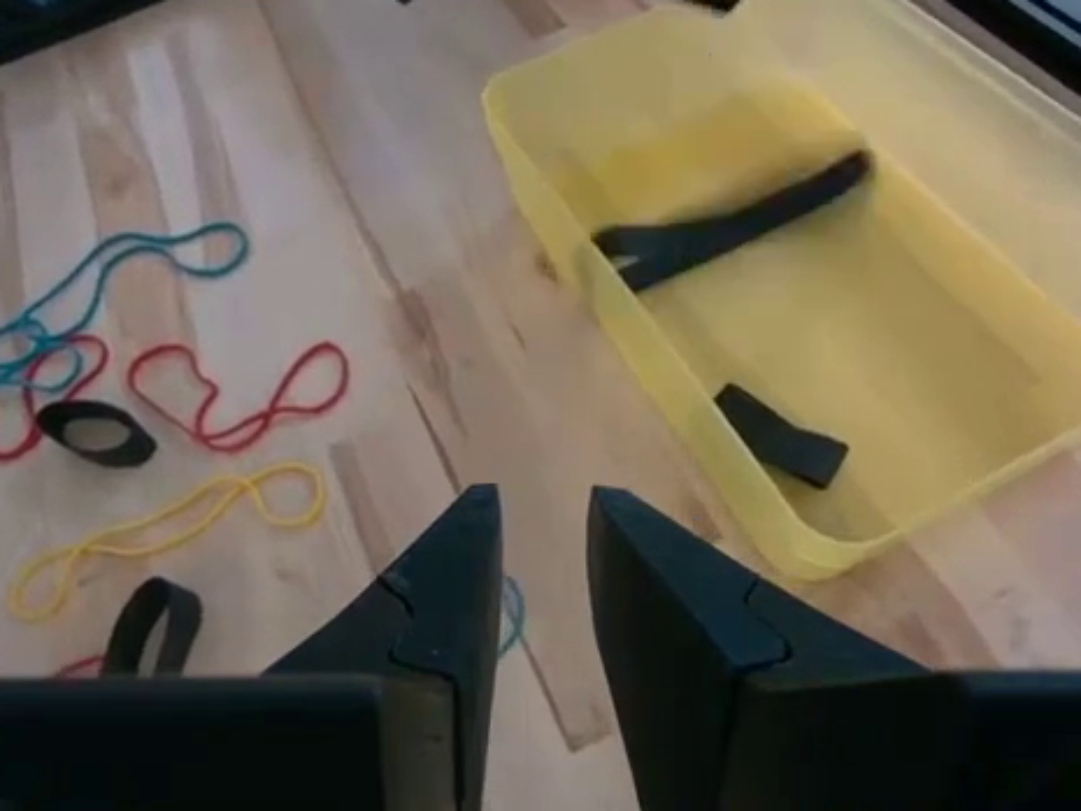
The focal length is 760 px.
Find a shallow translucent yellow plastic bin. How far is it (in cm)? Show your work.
Pixel: (965, 314)
Edges: (625, 353), (1054, 102)
Size in pixels = √((1054 - 625)² + (353 - 102)²) = 497 px
Physical size ≈ 19.2 cm
Depth = focal length · physical size / size in pixels = 760 · 19.2 / 497 = 29.4 cm
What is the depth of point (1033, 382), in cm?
30.2
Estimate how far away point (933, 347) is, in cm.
31.5
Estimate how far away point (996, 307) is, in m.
0.320
